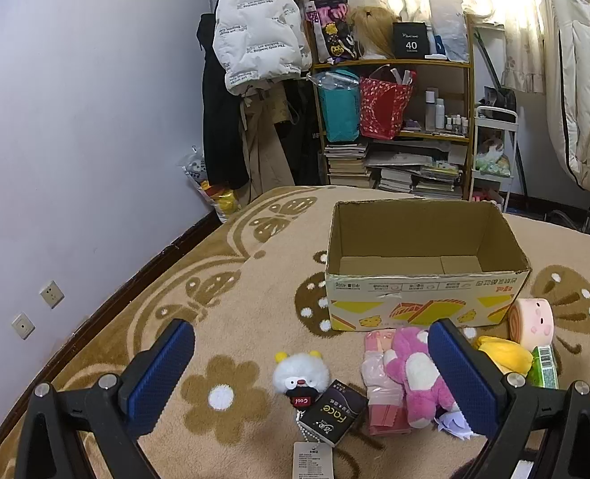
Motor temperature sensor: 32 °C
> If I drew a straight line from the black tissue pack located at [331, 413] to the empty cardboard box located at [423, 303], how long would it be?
15.8 centimeters
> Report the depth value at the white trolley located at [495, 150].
91.6 centimeters
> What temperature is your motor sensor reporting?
Your motor sensor is reporting 32 °C.
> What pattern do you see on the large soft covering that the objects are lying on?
Brown flowers and butterflies
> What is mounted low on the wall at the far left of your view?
Two wall sockets
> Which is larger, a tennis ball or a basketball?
A basketball
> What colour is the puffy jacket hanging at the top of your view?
White
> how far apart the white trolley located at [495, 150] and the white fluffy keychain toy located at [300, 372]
118.8 centimeters
